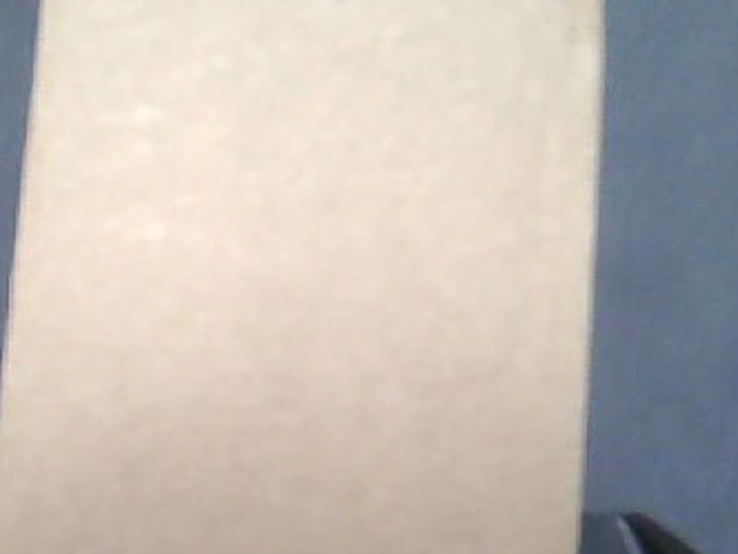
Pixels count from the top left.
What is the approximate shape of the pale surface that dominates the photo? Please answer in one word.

Rectangular

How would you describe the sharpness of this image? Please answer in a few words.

Soft and blurry, with little fine detail.

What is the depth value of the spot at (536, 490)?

3 inches

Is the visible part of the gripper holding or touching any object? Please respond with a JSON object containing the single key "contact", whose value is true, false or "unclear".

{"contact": "unclear"}

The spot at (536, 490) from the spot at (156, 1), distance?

2 inches

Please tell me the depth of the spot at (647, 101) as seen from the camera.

22 inches

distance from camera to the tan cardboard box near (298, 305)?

3 inches

